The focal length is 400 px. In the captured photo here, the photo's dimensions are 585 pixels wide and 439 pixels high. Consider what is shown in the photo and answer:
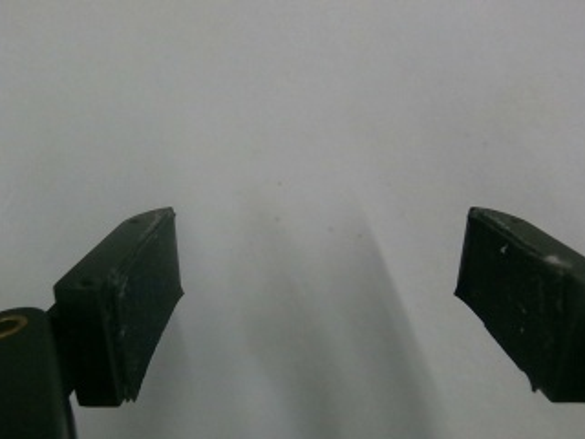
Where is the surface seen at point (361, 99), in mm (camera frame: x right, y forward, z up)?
(27, 156, 47)

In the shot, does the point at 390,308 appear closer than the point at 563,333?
No

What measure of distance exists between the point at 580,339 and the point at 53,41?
0.19 metres

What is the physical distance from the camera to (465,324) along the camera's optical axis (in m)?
0.13

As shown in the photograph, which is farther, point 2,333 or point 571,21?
point 571,21

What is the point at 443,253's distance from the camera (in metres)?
0.14

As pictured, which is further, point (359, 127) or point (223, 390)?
point (359, 127)

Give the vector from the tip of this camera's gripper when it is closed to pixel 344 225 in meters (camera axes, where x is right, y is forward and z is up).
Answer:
(0.008, 0.027, 0.004)

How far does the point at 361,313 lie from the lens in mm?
130

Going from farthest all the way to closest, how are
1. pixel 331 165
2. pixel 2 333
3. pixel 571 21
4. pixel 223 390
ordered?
pixel 571 21 > pixel 331 165 > pixel 223 390 > pixel 2 333

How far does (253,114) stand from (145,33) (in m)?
0.06

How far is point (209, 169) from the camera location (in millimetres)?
143

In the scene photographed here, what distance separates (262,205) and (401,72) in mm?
81

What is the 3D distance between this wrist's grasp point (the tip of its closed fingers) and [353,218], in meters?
0.03

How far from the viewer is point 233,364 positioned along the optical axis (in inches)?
4.84

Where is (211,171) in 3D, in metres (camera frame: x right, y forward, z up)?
(-0.029, 0.143, 0.017)

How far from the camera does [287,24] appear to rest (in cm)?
16.6

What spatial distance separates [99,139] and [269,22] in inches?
3.28

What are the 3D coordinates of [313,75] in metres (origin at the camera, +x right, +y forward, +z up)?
(0.008, 0.158, 0.057)

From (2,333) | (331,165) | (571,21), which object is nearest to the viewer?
(2,333)

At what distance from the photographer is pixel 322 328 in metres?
0.13

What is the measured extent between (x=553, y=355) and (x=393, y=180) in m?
0.09

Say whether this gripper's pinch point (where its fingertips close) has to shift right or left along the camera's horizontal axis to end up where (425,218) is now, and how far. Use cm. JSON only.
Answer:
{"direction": "right", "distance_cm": 3.8}

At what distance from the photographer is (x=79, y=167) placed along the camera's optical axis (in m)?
0.14

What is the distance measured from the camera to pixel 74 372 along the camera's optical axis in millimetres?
68

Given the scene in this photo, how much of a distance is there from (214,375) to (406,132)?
111 mm

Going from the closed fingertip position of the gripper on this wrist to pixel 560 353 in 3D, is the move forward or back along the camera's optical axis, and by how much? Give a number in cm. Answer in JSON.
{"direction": "back", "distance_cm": 4.4}
